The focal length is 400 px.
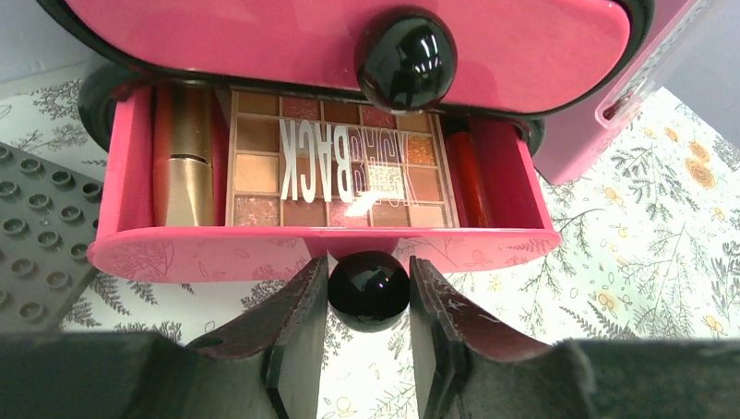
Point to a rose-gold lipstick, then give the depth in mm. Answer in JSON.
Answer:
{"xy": [183, 169], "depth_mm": 145}

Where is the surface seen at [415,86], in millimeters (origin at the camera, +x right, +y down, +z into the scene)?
(13, -35, 113)

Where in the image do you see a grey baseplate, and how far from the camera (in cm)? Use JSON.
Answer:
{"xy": [23, 233], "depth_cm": 19.6}

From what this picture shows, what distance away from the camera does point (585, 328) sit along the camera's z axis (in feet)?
0.909

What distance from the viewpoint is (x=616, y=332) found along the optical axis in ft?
0.928

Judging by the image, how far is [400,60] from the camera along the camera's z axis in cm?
11.0

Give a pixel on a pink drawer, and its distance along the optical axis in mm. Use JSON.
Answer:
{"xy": [217, 252], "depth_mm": 132}

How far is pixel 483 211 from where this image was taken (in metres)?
0.191

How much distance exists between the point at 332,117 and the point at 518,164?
0.293ft

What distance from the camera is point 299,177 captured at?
6.48 inches

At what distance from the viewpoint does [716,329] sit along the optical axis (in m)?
0.315

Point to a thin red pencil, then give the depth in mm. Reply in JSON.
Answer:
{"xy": [467, 173], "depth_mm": 199}

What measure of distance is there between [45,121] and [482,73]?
0.251 metres

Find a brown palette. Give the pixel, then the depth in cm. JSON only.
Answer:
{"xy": [341, 173], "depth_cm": 17.2}

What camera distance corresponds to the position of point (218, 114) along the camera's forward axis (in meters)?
0.169

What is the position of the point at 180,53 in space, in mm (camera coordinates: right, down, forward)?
(-57, -47, 120)

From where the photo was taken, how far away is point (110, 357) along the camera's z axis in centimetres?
3.3

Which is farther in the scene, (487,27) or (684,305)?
(684,305)

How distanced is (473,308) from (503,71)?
0.306 ft

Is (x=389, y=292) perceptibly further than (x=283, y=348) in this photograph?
Yes

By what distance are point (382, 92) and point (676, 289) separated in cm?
34.6

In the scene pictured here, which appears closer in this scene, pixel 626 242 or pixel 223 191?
pixel 223 191
